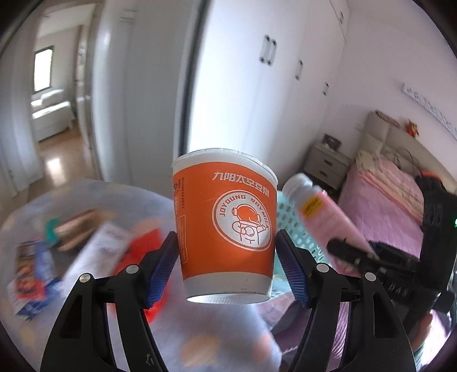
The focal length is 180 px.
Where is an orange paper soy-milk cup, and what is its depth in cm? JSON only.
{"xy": [226, 226], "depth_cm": 9.0}
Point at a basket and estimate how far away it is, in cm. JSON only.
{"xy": [286, 220], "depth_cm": 46.7}
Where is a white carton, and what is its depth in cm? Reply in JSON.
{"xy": [97, 255], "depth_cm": 16.3}
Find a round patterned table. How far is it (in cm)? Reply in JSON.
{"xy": [86, 206], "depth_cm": 25.0}
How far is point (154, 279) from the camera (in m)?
0.069
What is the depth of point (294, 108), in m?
1.030
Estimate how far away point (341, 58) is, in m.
1.311
